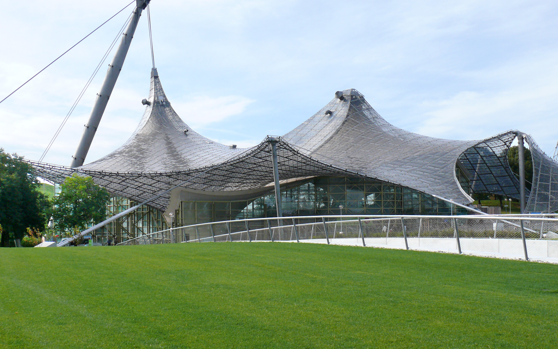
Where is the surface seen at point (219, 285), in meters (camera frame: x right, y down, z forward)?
(-0.89, 1.68, 7.77)

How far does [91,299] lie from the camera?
680 cm

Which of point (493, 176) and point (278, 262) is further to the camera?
point (493, 176)

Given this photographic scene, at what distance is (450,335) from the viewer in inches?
196

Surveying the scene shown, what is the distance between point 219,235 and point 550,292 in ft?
55.4

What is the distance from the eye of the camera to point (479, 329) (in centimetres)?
513

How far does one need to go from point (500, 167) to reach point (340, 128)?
1754cm

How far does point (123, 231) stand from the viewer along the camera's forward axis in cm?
5391

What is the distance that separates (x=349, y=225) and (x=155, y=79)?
46348 mm

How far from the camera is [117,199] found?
186 ft

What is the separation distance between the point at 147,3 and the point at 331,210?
2809cm

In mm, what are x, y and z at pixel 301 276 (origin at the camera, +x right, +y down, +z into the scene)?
(372, 1719, 8703)

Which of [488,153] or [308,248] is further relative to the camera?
[488,153]

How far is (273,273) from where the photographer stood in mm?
9059

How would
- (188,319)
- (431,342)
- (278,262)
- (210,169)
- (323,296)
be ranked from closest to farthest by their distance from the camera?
(431,342), (188,319), (323,296), (278,262), (210,169)

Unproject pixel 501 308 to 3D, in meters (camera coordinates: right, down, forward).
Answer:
(2.59, 1.56, 5.97)

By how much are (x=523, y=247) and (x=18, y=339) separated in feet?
30.2

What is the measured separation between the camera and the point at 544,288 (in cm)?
727

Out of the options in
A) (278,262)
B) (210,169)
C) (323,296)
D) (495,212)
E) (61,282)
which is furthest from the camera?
(495,212)

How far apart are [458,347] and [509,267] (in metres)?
5.22

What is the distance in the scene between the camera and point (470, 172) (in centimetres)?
5148

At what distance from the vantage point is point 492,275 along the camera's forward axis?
8.44 m

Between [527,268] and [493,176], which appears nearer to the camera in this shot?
[527,268]
